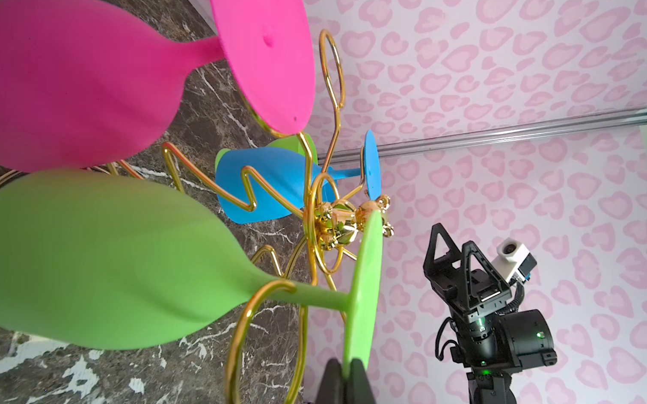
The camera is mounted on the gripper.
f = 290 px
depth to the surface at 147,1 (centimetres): 43
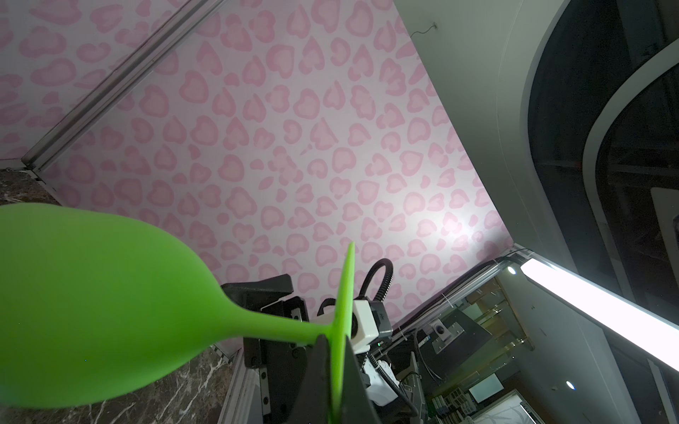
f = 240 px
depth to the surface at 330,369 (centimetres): 8
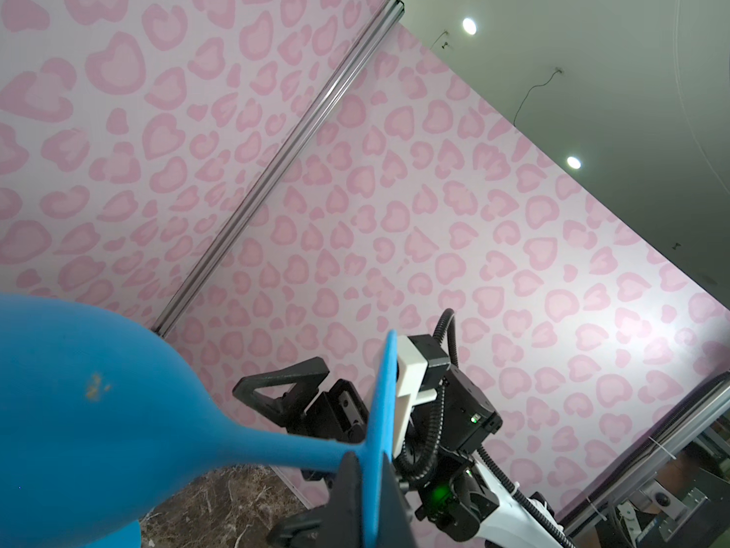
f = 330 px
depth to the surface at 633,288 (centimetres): 72
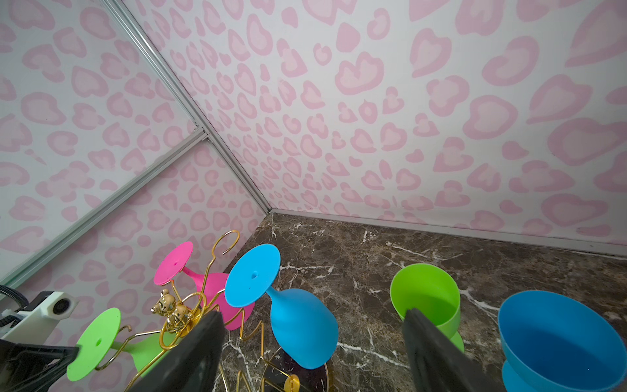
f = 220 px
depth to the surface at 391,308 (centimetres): 45
